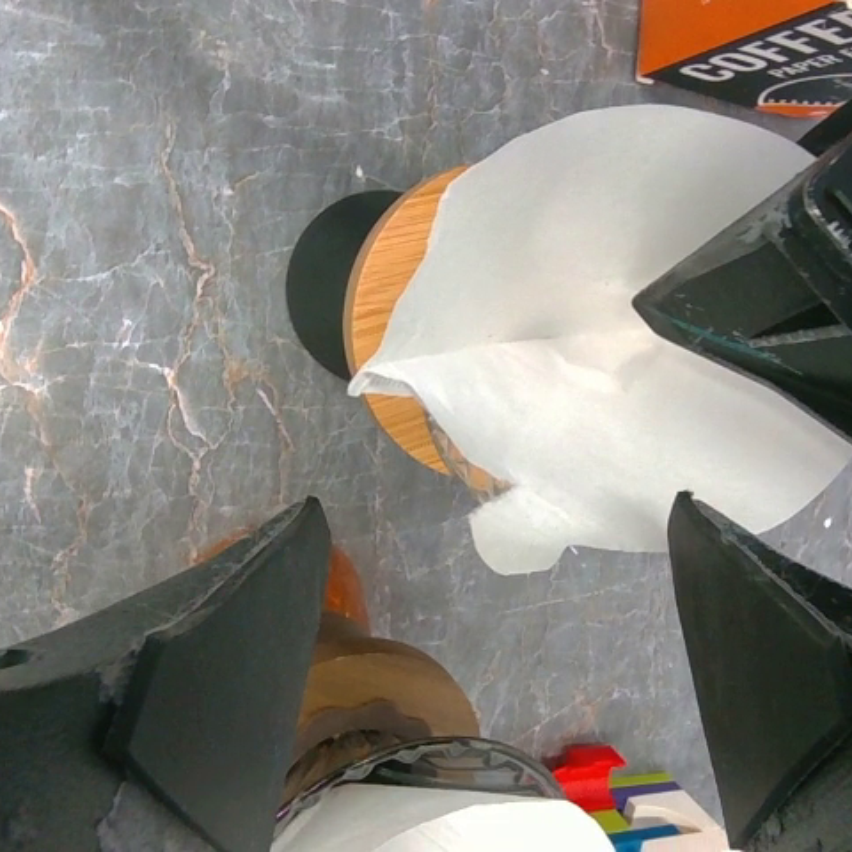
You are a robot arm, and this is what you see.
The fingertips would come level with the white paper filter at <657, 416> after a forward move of 42 millimetres.
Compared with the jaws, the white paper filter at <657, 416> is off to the right.
